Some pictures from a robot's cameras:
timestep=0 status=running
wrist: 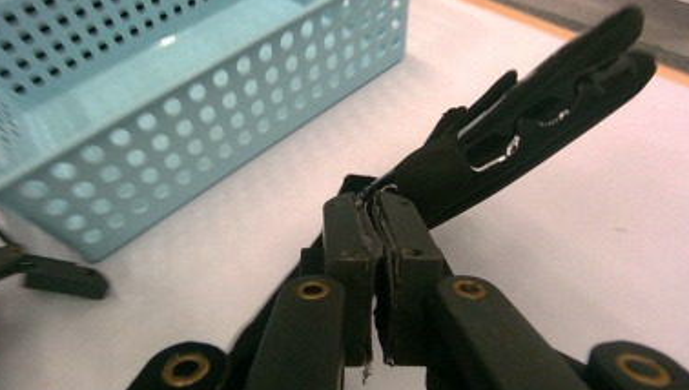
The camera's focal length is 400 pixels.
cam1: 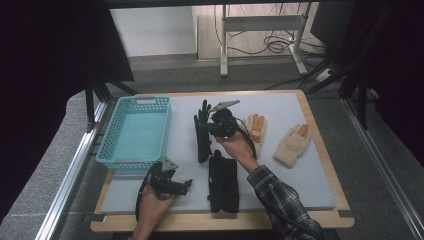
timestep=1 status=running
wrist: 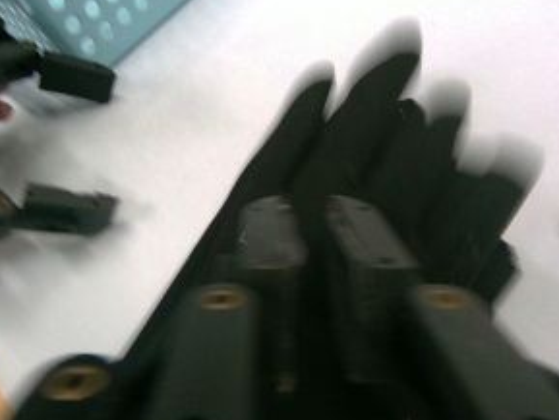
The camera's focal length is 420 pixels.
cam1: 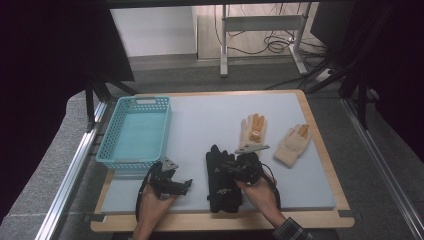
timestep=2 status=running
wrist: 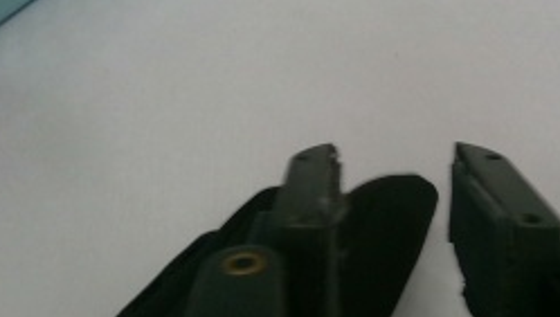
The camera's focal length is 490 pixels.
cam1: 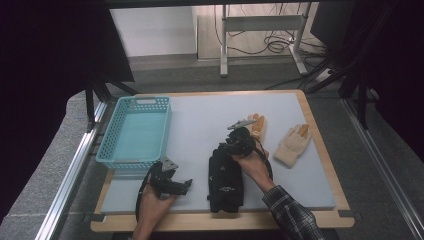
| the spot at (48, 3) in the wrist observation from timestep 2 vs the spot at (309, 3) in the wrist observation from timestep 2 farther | the spot at (48, 3) in the wrist observation from timestep 2 |
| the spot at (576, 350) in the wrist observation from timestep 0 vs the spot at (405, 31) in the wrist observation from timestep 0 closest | the spot at (576, 350) in the wrist observation from timestep 0 |
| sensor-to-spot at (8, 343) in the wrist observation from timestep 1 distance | 18.8 centimeters |
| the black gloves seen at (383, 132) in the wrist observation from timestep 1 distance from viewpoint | 19.1 centimeters |
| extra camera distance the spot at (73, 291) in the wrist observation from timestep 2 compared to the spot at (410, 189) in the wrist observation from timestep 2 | 3.0 centimeters |
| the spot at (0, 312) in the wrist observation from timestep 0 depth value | 22.1 centimeters |
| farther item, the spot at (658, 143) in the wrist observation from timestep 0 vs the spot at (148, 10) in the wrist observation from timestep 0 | the spot at (148, 10) in the wrist observation from timestep 0 |
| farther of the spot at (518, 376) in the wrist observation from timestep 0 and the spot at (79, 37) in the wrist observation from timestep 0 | the spot at (79, 37) in the wrist observation from timestep 0 |
